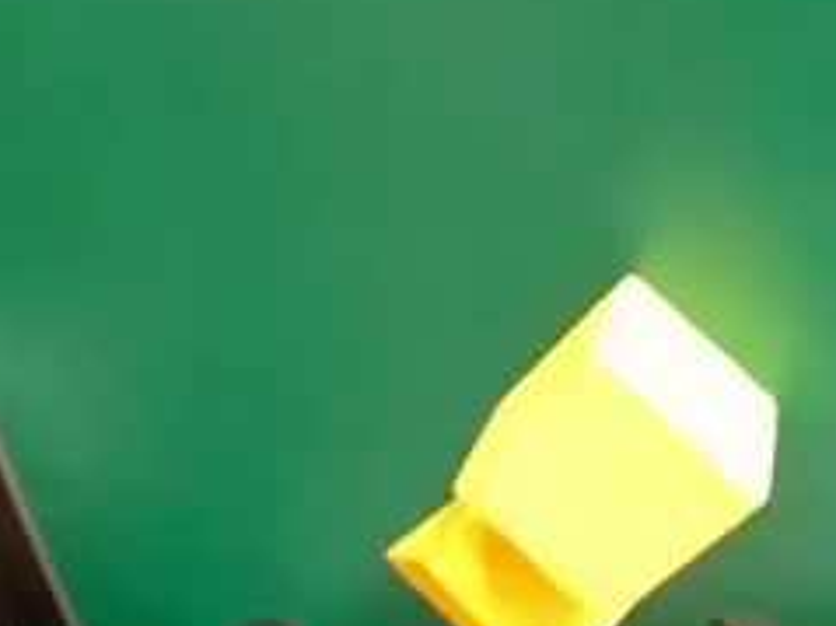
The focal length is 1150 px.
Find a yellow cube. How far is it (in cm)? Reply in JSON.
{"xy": [617, 466], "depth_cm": 15.1}
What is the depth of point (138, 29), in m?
0.17
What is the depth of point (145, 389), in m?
0.21
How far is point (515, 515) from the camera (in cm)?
15.8
